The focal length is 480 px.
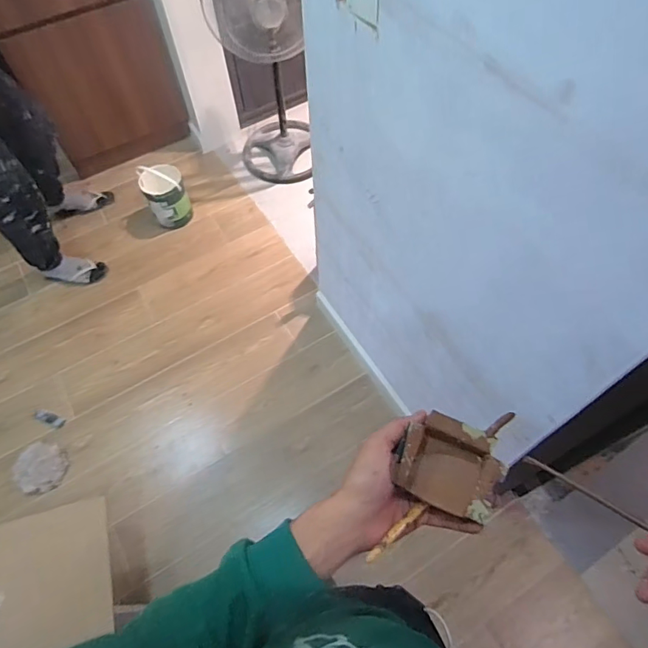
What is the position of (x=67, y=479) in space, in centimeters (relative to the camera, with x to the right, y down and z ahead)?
(-86.7, 52.5, 160.8)

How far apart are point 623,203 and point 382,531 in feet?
1.51

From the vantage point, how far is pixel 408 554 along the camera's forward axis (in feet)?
4.77

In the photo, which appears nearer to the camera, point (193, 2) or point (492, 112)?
point (492, 112)

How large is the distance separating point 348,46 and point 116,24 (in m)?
1.62

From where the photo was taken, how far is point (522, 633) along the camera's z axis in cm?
136.3

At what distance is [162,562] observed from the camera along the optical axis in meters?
1.45

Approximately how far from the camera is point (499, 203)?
736 millimetres

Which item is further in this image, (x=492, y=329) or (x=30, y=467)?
(x=30, y=467)

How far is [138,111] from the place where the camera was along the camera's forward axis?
234.4cm

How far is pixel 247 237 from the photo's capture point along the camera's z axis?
2.06 m

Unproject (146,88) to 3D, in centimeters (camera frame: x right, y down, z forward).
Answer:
(-85.0, -113.0, 228.0)

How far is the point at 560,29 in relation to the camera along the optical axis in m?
0.51

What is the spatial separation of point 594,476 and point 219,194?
1904 mm

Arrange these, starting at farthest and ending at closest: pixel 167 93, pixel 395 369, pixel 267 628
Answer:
pixel 167 93 > pixel 395 369 > pixel 267 628

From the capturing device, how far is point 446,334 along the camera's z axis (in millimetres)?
1082

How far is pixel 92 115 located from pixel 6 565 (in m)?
1.94

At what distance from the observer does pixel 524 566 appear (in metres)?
1.43

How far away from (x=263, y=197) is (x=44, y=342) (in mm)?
1121

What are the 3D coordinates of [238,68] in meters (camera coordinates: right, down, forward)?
(-0.392, -1.171, 2.183)

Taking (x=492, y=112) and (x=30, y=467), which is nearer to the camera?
(x=492, y=112)

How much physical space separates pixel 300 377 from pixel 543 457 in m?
0.84

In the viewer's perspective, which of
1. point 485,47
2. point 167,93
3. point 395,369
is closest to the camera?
point 485,47
